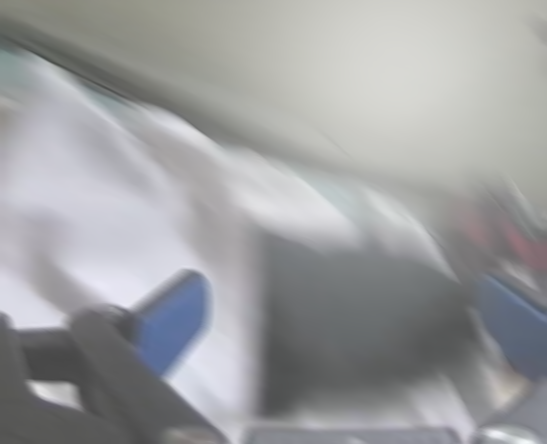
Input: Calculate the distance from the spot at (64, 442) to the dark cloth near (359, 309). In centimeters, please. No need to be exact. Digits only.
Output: 31
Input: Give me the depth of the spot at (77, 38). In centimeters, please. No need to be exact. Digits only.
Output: 41
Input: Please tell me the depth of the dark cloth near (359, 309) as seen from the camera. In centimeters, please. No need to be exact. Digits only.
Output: 36
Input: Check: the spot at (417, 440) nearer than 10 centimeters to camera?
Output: Yes.
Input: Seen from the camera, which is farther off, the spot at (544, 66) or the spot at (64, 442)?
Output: spot at (544, 66)
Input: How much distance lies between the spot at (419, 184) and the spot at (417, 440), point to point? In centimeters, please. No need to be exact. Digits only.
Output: 62
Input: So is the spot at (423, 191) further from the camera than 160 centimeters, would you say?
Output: No.
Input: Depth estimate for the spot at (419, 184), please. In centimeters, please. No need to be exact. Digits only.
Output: 66
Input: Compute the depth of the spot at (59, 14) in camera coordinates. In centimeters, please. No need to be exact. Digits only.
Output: 40
